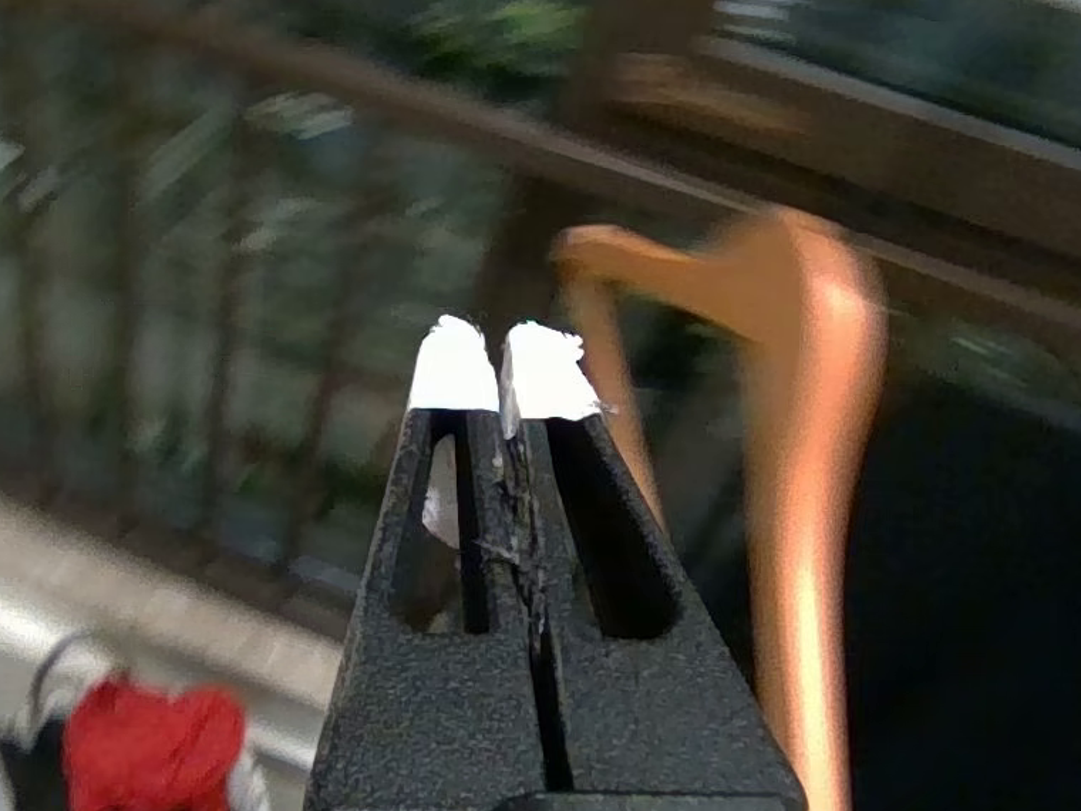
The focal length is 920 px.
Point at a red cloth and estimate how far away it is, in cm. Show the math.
Pixel: (150, 741)
Edges: (63, 755), (236, 757)
Apparent size = √((236 - 63)² + (757 - 755)²) = 173 px
True size ≈ 19.9 cm
Distance = focal length × true size / apparent size = 920 × 19.9 / 173 = 105.8 cm
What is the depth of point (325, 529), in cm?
123.6
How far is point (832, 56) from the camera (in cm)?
69.1
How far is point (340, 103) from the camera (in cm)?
81.4
